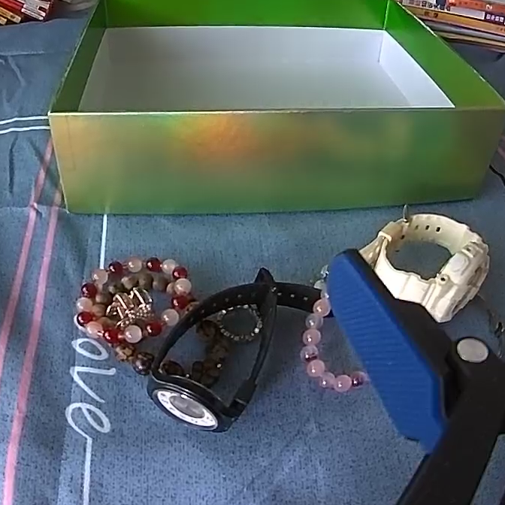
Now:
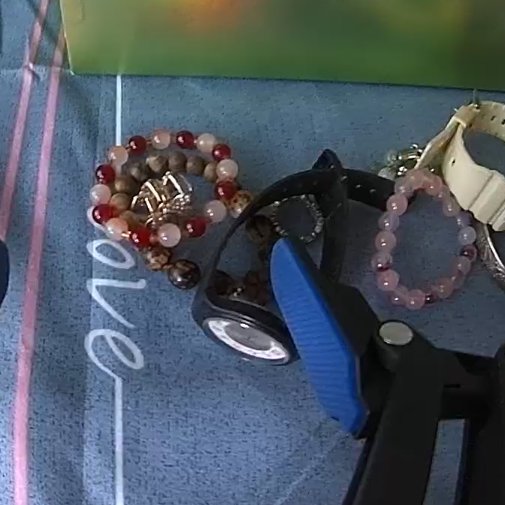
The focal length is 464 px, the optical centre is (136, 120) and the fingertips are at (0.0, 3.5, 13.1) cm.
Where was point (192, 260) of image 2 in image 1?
[150, 353]
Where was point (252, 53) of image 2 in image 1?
[211, 193]
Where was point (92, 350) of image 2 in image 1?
[71, 417]
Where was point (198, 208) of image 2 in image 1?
[156, 315]
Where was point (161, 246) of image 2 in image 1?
[126, 342]
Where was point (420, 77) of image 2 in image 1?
[364, 200]
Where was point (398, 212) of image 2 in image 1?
[323, 314]
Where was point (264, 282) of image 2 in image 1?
[208, 369]
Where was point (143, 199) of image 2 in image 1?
[115, 308]
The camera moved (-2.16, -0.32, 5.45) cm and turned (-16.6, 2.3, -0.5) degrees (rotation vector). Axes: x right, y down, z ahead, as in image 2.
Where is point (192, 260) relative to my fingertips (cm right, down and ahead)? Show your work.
Match in image 1: (150, 353)
Lens distortion: significant, but it mostly cancels in the depth
With the camera's turn undone = (150, 353) rotated by (16.6, -2.3, 0.5) degrees = (130, 202)
Parallax in x = 130 - 192 = -62 px
Pixels from centre = 130 - 136 = -6 px
Depth = (focal length · move right - pixels from centre · move ahead) / parallax = (464 · (-2.16) - (-6) · 5.45) / (-62) = (-1002.24 - (-32.7)) / (-62) = -969.54 / (-62) = 15.6 cm
Right of the camera ≈ 1.9 cm
Down from the camera ≈ 4.9 cm
Offset = (right, down, depth) - fingertips = (1.9, 4.9, 15.6) - (0.0, 3.5, 13.1) = (1.9, 1.4, 2.5) cm
If I closed now, would that point be between the fingertips? no
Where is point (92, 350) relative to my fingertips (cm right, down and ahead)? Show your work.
Match in image 1: (71, 417)
Lens distortion: too large to triangulate
Depth ≈ 14.0 cm
Right of the camera ≈ -1.5 cm
Down from the camera ≈ 7.6 cm
Offset = (right, down, depth) - fingertips = (-1.5, 7.6, 14.0) - (0.0, 3.5, 13.1) = (-1.5, 4.1, 0.9) cm
If I closed now, would that point be between the fingertips? no
